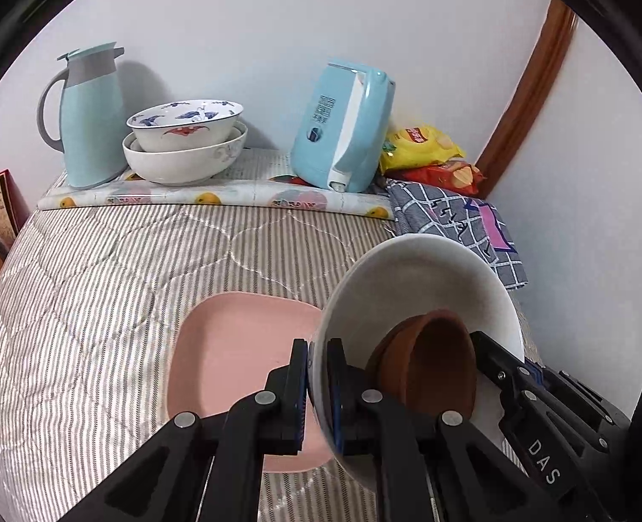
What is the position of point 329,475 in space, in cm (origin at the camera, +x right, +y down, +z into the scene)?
(0.8, 17.9, 16.4)

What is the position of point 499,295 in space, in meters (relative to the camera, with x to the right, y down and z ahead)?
(0.102, 0.018, 0.122)

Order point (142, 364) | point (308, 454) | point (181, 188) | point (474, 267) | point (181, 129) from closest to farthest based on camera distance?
point (474, 267) < point (308, 454) < point (142, 364) < point (181, 129) < point (181, 188)

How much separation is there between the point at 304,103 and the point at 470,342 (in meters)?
0.47

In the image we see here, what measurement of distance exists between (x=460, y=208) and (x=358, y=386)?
1.300 ft

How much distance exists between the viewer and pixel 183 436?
0.05 meters

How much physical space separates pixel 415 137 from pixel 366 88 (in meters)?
0.22

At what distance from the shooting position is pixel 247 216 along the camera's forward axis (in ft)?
1.09

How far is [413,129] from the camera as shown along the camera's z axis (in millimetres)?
451

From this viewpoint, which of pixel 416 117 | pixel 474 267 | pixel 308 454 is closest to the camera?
pixel 474 267

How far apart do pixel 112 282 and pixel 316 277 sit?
0.24 m

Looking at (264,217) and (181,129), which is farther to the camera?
(264,217)

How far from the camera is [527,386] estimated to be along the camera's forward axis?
0.08 m

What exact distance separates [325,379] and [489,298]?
107mm

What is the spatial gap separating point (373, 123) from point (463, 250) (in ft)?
0.72

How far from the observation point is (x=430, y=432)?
0.06 metres

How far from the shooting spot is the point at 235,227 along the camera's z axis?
1.034 feet

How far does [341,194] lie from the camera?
1.201 feet

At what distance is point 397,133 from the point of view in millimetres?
458

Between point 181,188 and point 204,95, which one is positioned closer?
point 181,188

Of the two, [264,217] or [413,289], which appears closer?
[413,289]

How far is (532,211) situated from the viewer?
1.493 ft

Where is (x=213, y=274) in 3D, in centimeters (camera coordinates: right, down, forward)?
(-11.6, 1.3, 26.5)
